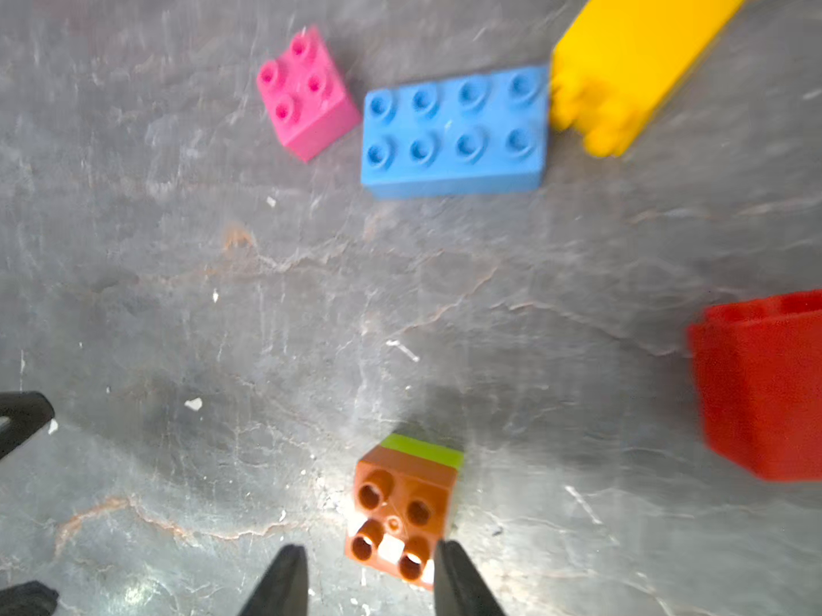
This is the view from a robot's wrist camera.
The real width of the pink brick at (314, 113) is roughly 3cm.
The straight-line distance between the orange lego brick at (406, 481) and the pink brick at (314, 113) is 13cm.
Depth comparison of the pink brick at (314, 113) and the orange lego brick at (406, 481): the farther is the pink brick.
